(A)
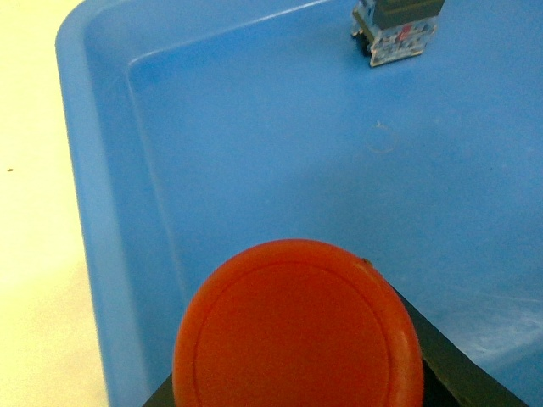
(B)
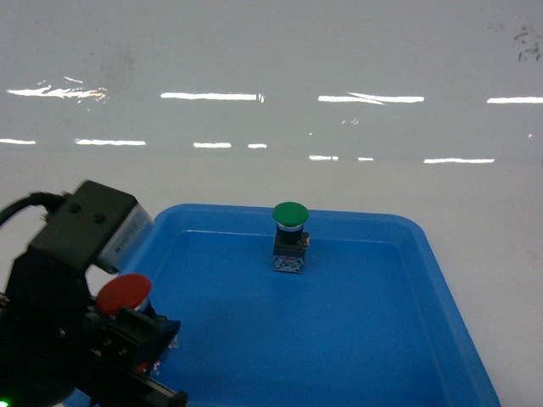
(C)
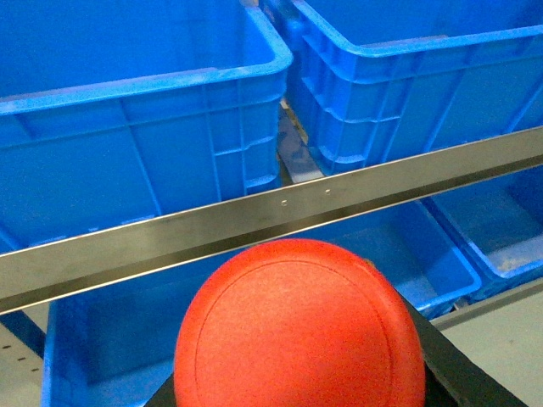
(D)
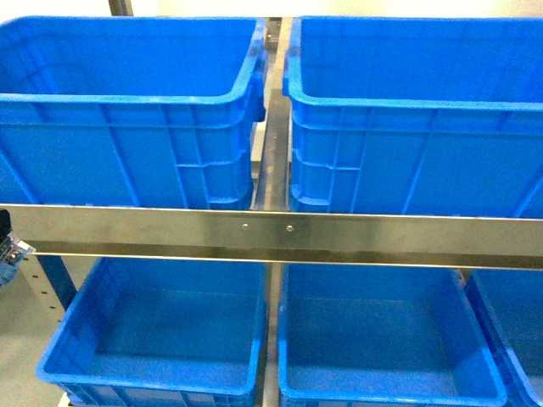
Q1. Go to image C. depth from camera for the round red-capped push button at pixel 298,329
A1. Around 63 millimetres.

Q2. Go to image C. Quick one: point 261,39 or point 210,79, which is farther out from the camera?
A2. Point 261,39, by depth.

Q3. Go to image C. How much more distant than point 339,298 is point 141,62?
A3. 469 millimetres farther.

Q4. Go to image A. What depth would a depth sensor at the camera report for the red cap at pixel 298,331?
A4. 62 millimetres.

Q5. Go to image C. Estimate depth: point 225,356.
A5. The camera is 62 millimetres from point 225,356.

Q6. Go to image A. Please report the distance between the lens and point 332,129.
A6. Estimated at 173 millimetres.

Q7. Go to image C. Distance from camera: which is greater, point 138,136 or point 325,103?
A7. Point 325,103 is the more distant one.

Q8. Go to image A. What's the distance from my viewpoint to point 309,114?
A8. It's about 177 millimetres away.

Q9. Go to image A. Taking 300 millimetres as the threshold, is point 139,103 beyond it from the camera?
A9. no

